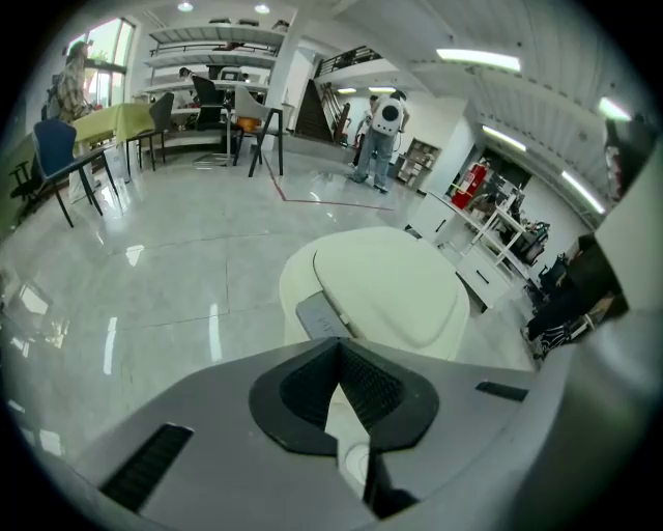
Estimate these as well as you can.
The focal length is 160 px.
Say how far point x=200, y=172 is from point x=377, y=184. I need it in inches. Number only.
87.5

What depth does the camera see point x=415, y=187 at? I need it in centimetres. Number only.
364.8

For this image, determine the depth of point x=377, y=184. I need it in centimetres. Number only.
215.8

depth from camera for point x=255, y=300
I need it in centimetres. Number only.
51.8

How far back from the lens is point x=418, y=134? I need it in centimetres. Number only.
320.1

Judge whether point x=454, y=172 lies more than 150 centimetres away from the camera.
Yes

